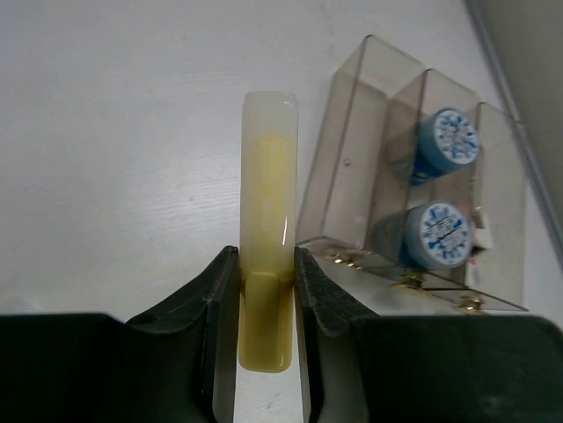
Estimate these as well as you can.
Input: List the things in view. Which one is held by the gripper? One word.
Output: Highlighter
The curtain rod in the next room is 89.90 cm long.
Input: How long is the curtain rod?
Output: The curtain rod is 89.90 cm long.
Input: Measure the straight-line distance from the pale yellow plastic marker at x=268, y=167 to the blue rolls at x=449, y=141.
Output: 0.27 meters
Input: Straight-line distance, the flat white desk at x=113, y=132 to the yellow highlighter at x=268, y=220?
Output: 0.23 meters
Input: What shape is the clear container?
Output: It is a rectangular box with open compartments.
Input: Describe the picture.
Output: Black gripper fingers hold a yellow object with a whitish end above a pale surface, next to a clear divided box containing two blue cylindrical items with patterned tops.
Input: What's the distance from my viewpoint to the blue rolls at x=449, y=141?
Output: 0.34 meters
